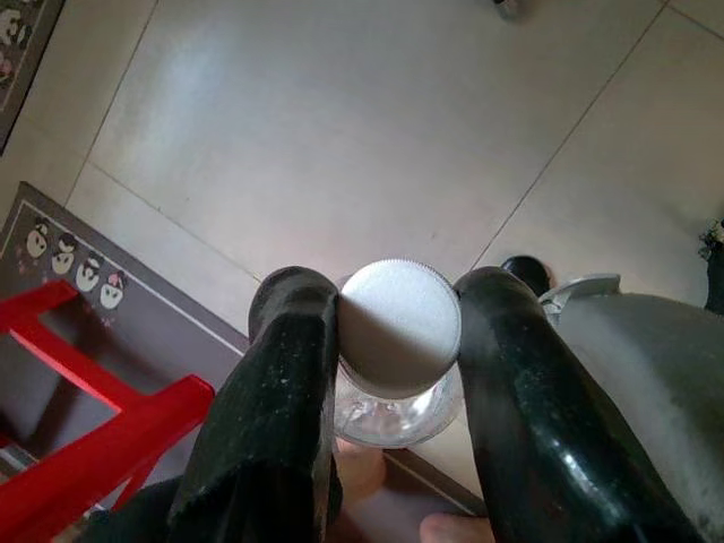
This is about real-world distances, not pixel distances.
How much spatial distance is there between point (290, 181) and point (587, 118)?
402 millimetres

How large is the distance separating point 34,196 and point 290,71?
49.1cm

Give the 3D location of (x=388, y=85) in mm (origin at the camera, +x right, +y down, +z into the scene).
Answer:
(31, -246, 617)

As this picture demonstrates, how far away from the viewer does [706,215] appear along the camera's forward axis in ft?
1.87

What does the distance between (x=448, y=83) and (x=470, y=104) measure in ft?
0.13

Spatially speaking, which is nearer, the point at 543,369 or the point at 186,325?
the point at 543,369

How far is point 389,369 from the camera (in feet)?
0.30

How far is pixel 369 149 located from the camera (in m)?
0.64

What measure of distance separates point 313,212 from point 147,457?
0.39 m

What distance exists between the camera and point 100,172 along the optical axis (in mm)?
738

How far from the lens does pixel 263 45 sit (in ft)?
2.12

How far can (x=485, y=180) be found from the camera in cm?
61.2

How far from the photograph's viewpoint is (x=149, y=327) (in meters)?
0.74

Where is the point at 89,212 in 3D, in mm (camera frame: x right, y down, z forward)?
(-450, -94, 752)

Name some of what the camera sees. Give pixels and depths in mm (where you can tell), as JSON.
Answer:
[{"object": "dark mat", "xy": [135, 329], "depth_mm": 749}, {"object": "white-capped clear bottle", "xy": [399, 329]}]

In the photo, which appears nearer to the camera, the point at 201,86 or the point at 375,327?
the point at 375,327

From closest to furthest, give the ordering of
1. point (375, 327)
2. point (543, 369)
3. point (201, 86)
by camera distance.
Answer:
1. point (543, 369)
2. point (375, 327)
3. point (201, 86)

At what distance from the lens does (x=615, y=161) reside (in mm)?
578
